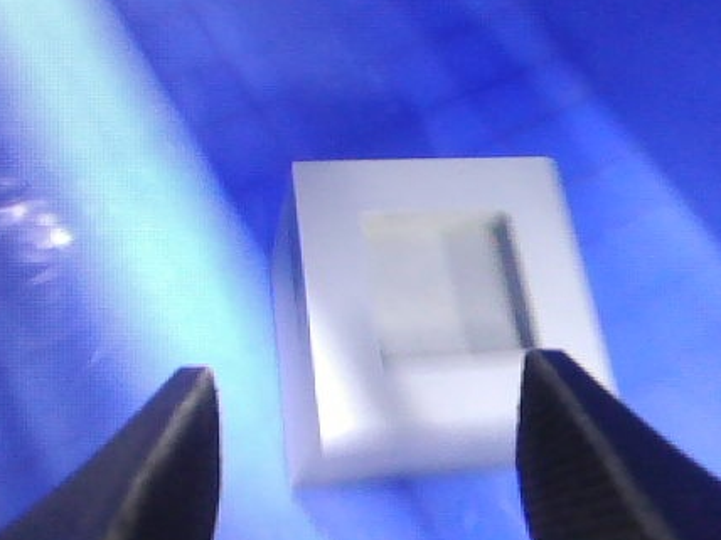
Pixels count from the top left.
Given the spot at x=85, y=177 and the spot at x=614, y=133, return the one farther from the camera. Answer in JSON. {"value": "spot at x=614, y=133"}
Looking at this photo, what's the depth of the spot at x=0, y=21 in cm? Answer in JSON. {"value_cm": 35.7}
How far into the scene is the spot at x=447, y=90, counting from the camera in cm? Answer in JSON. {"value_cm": 38.6}
